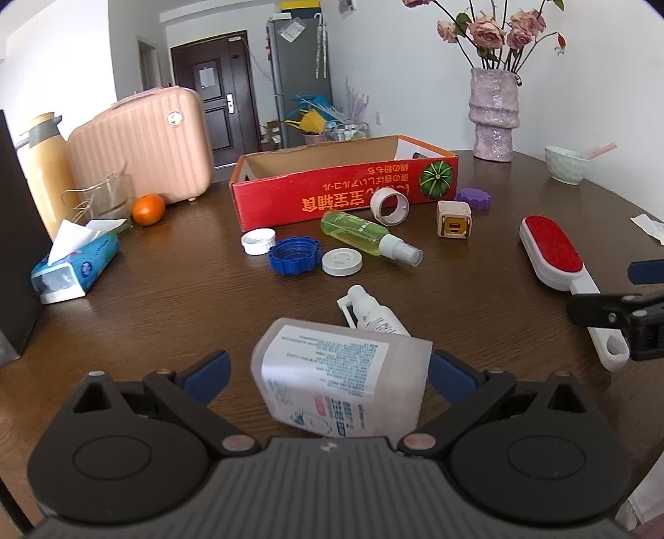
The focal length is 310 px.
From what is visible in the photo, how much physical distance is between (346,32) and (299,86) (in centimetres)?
88.6

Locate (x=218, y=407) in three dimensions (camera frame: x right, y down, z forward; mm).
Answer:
(-75, 88, 186)

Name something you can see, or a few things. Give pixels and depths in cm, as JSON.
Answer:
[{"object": "translucent white bottle", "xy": [340, 382], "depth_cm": 12.5}, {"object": "pink case", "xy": [141, 145], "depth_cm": 47.6}, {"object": "tissue pack", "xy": [75, 265], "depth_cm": 30.2}, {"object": "small white spray bottle", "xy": [374, 311], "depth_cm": 21.9}]

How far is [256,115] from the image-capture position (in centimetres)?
417.0

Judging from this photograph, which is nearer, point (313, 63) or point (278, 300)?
point (278, 300)

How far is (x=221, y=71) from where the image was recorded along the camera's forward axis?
12.024 feet

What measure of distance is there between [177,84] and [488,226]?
4.941m

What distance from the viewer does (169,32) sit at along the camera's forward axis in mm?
3030

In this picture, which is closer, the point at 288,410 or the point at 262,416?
the point at 288,410

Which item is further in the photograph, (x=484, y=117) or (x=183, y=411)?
(x=484, y=117)

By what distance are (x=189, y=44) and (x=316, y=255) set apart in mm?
4963

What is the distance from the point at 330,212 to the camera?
0.358 metres

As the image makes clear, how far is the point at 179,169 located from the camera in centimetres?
52.9

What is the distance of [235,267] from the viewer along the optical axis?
339 mm

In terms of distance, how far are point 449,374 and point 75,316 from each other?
1.308 ft

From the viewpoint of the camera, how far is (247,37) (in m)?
3.434

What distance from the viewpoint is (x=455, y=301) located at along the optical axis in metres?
0.255

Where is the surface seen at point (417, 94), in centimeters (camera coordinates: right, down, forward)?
(43.9, -91.5, 132.1)
